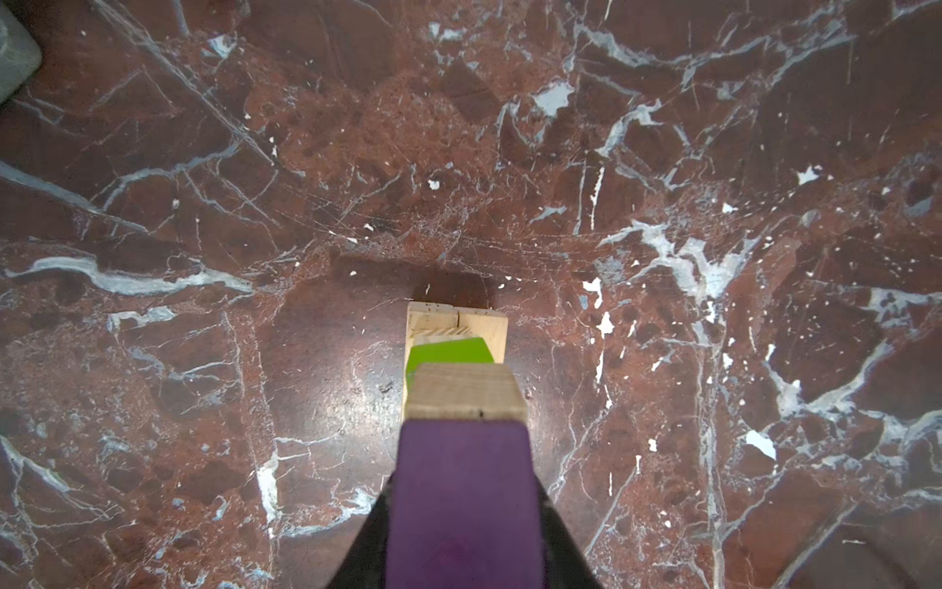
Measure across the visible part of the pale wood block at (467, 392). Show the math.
Real size ≈ 2.9 cm
Opposite edges: (410, 390), (521, 394)
Size in the image = √((521 − 410)² + (394 − 390)²) = 111 px
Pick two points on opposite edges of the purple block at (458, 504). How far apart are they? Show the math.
Real size ≈ 3.0 cm
Opposite edges: (390, 504), (538, 504)
Size in the image = 538 − 390 = 148 px
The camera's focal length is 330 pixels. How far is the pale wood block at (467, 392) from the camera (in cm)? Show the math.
Depth = focal length × real size / size in the image = 330 × 2.9 / 111 = 8.6 cm
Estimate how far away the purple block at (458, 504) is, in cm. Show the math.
Depth = focal length × real size / size in the image = 330 × 3.0 / 148 = 6.7 cm
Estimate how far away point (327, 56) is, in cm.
17.2
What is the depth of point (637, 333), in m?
0.20
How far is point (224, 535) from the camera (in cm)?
20.6
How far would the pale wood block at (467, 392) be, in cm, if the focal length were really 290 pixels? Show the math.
Depth = focal length × real size / size in the image = 290 × 2.9 / 111 = 7.6 cm
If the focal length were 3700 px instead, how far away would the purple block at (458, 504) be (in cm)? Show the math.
Depth = focal length × real size / size in the image = 3700 × 3.0 / 148 = 75.0 cm
